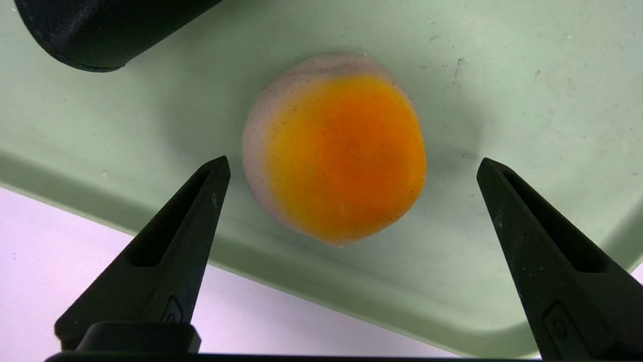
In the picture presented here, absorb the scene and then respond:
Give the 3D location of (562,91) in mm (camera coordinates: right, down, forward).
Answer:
(91, -35, 123)

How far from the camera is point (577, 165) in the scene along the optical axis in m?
0.133

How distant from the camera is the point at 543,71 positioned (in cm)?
12.0

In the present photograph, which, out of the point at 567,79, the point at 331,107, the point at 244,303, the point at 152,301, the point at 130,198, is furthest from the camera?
the point at 244,303

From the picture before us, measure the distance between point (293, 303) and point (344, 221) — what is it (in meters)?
0.080

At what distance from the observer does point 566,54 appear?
0.387 ft

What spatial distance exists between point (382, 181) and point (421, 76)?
0.047 metres

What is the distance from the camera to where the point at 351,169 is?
0.332 feet

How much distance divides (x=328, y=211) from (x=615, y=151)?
12.2 centimetres

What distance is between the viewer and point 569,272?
0.071 m

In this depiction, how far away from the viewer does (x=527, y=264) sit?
3.39 inches

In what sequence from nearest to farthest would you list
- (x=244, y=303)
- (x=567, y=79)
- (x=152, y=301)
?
1. (x=152, y=301)
2. (x=567, y=79)
3. (x=244, y=303)

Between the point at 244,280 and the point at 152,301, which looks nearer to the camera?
the point at 152,301

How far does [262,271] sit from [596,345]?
0.394 ft

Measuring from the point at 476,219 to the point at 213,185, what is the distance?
111 mm

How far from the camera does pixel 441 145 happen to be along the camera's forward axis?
0.431ft

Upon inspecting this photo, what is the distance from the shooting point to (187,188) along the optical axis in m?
0.097

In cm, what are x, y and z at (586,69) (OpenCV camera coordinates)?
(9.8, -4.2, 12.0)

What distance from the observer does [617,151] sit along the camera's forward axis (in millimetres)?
131

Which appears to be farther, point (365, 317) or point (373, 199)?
point (365, 317)

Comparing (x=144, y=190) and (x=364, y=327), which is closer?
(x=144, y=190)

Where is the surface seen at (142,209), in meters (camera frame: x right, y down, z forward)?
(-0.081, 0.012, 0.144)

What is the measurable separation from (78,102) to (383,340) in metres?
0.179
